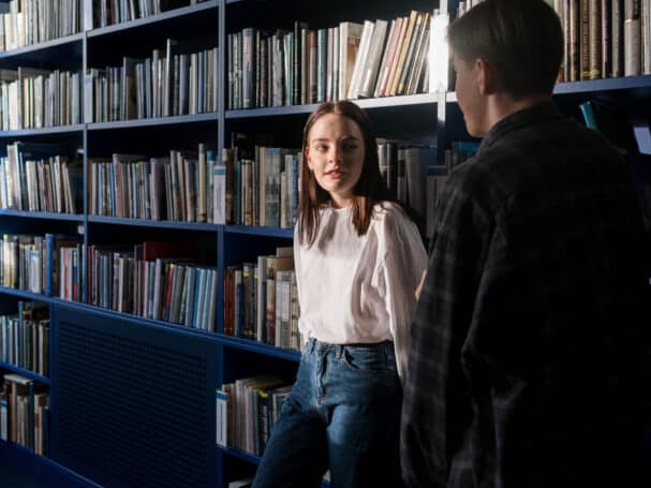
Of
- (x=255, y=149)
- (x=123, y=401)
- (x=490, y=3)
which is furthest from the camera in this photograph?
(x=123, y=401)

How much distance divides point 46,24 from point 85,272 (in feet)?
3.90

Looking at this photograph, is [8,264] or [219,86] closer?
[219,86]

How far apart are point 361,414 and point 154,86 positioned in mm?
1710

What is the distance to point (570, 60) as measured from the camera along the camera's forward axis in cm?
172

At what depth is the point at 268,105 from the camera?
2.45 m

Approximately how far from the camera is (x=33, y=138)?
398 cm

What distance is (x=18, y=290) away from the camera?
3.65 metres

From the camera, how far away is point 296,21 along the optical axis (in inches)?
95.4

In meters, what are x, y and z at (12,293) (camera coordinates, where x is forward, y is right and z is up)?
(3.71, -1.59, -0.25)

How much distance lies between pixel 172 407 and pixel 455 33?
2129 mm

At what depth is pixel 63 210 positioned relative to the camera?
3.37 meters

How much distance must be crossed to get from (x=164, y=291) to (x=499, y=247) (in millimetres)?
2080

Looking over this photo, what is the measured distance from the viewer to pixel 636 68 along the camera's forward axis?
1613 millimetres

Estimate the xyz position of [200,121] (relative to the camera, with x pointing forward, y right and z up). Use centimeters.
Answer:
(275, -47, 46)

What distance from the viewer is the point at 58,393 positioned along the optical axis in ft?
11.3

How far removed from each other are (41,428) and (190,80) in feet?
6.27

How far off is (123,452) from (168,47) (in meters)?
1.66

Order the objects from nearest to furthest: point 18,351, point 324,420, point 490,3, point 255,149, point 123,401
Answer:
point 490,3 → point 324,420 → point 255,149 → point 123,401 → point 18,351

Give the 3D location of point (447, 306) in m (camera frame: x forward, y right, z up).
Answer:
(1.01, 0.17, -0.09)

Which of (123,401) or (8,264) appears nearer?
(123,401)

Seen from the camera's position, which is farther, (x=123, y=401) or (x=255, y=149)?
(x=123, y=401)

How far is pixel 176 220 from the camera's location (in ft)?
9.18
